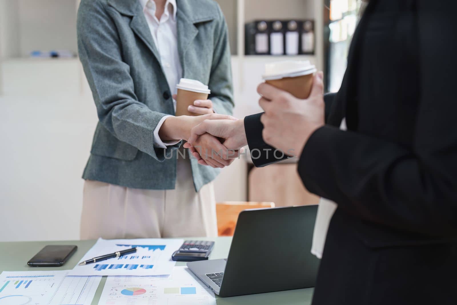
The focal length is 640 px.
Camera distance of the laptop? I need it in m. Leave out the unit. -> 1.27
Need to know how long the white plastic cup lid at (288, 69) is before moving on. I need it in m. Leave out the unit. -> 0.09
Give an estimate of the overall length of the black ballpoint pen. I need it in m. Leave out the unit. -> 0.14
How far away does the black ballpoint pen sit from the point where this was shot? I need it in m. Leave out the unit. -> 1.48
